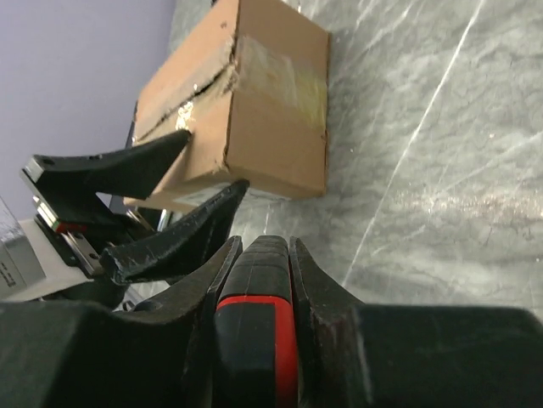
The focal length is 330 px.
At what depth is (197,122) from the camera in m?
0.287

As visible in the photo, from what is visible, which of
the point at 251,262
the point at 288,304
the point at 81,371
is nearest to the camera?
the point at 81,371

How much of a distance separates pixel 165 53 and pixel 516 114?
2.622 ft

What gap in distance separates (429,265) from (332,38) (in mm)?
232

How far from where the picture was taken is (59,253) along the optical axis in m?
0.202

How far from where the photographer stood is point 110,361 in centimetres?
4.1

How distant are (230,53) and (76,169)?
0.465 feet

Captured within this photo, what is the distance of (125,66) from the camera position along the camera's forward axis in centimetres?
76.8

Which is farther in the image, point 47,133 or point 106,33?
point 106,33

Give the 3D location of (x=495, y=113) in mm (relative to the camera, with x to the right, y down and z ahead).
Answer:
(129, -53, 196)

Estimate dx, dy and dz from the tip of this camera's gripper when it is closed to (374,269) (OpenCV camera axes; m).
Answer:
(0.076, 0.031, 0.095)

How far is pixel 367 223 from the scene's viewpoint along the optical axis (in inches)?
10.04

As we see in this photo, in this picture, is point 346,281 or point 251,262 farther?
point 346,281

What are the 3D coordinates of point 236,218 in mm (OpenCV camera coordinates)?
(-51, 20, 410)

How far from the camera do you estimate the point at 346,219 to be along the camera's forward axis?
0.272 m

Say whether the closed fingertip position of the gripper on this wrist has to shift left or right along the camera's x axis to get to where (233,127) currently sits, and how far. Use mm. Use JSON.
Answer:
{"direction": "left", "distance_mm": 27}

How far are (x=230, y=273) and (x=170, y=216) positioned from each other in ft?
1.589

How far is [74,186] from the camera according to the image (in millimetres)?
245

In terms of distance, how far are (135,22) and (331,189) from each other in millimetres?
744

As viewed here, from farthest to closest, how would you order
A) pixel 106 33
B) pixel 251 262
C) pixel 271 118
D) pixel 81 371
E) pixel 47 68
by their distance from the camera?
1. pixel 106 33
2. pixel 47 68
3. pixel 271 118
4. pixel 251 262
5. pixel 81 371

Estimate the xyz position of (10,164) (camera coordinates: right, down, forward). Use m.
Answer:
(-0.525, -0.074, 0.647)

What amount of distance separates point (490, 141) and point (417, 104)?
6.0cm

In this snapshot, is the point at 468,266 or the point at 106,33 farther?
the point at 106,33

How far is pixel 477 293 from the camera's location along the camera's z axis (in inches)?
7.40

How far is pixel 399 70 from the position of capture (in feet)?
0.835

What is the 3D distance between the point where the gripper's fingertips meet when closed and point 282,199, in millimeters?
183

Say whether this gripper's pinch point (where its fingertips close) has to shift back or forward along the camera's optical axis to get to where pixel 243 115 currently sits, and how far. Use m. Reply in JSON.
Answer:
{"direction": "forward", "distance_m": 0.098}
